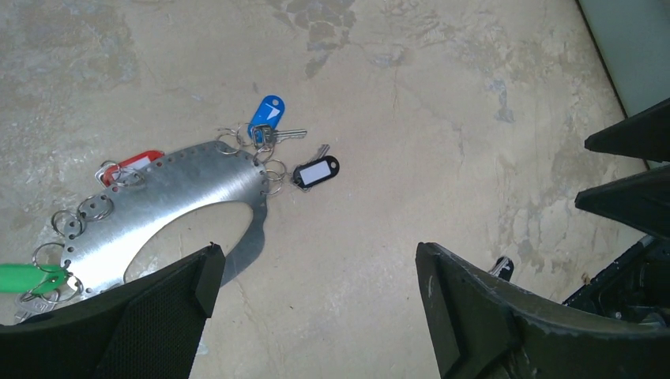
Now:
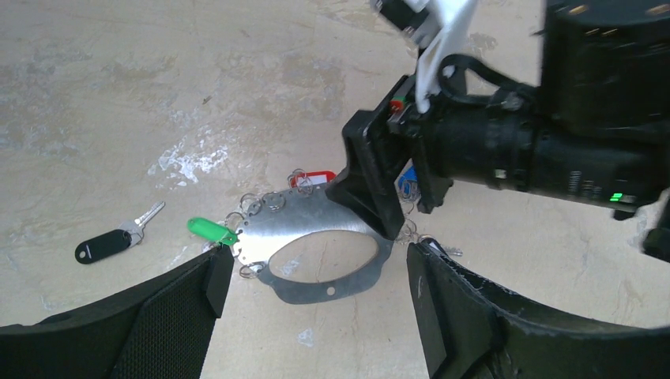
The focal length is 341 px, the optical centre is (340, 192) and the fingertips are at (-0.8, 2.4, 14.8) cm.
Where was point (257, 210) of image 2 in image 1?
[79, 227]
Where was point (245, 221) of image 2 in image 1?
[67, 247]
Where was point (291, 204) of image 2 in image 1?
[122, 203]
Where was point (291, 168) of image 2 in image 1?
[97, 163]
